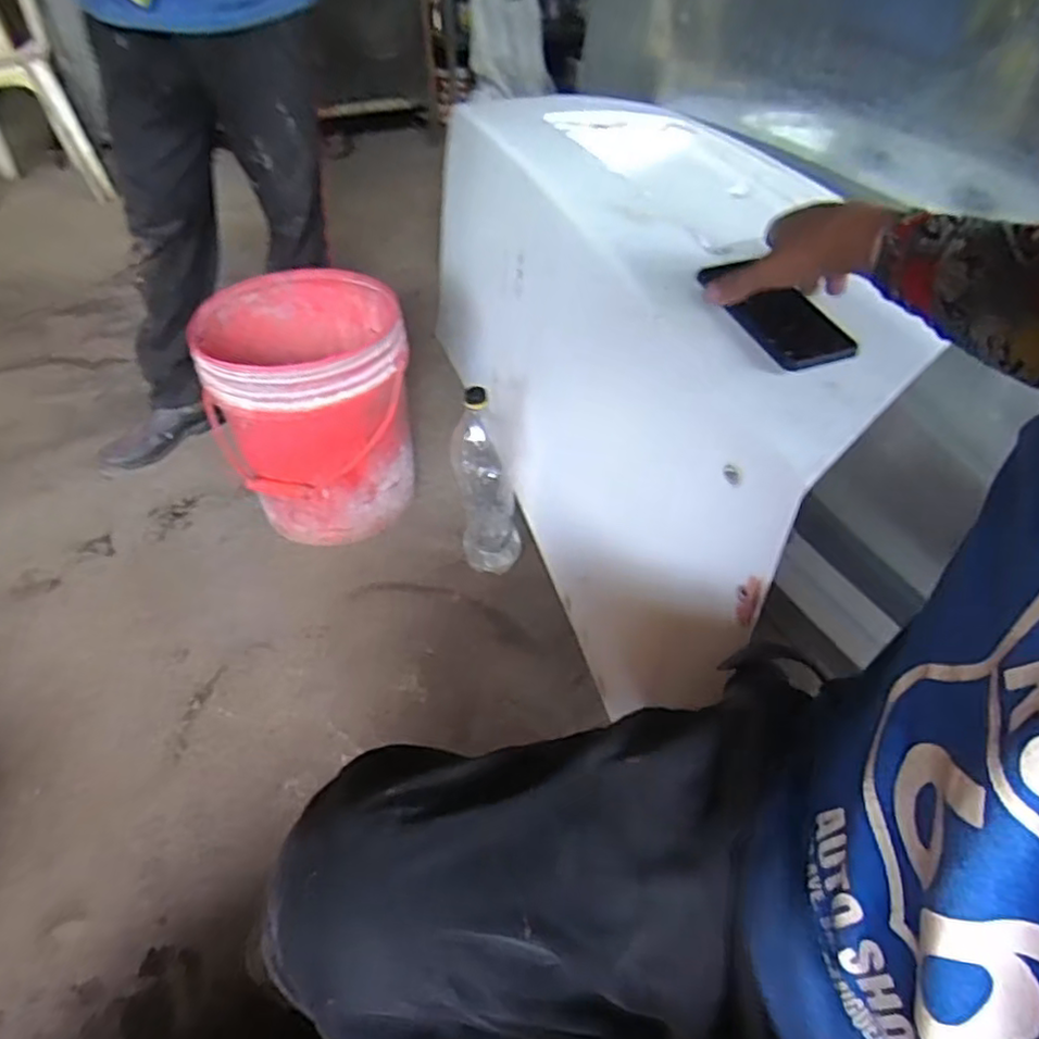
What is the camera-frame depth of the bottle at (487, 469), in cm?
104.4
